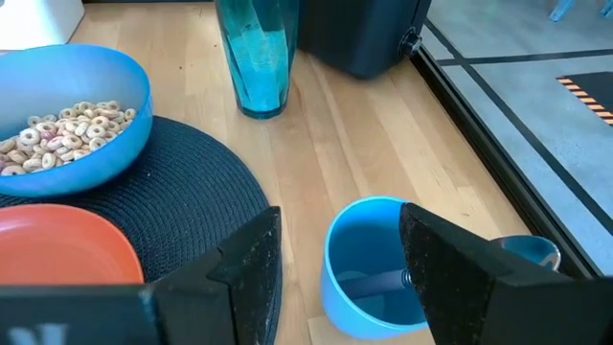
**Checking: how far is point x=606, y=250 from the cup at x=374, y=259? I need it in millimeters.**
1575

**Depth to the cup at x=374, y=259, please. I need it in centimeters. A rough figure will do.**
24

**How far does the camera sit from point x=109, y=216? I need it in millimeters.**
279

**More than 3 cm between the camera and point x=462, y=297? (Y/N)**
Y

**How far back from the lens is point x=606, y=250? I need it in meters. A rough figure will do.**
1.26

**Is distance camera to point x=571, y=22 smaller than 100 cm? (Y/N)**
N

